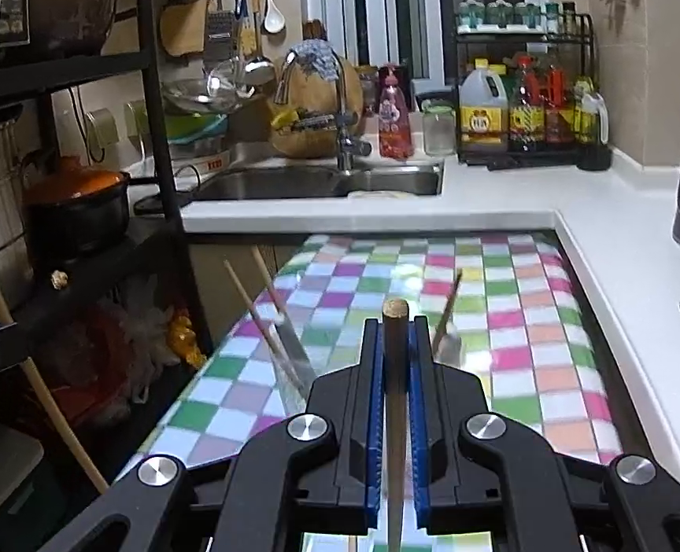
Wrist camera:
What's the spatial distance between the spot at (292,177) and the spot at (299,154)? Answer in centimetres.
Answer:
About 7.6 cm.
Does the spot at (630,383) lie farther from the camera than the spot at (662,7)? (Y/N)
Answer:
N.
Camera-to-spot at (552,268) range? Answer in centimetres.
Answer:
About 74.4 cm.
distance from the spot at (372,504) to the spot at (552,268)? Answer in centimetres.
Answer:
About 75.8 cm.
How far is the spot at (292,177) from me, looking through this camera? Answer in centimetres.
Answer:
About 144.2 cm.
